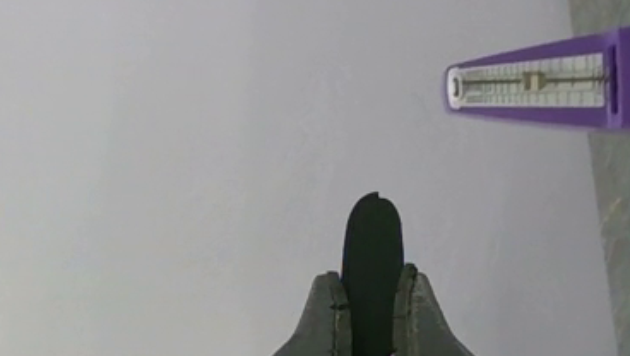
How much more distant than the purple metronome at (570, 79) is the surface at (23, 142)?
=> 33.3 cm
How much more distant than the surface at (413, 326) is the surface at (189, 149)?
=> 79.1 cm
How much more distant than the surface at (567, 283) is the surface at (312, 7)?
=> 12.4 cm
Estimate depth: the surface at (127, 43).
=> 94.6 cm
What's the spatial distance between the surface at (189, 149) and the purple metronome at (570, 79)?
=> 47.9 cm
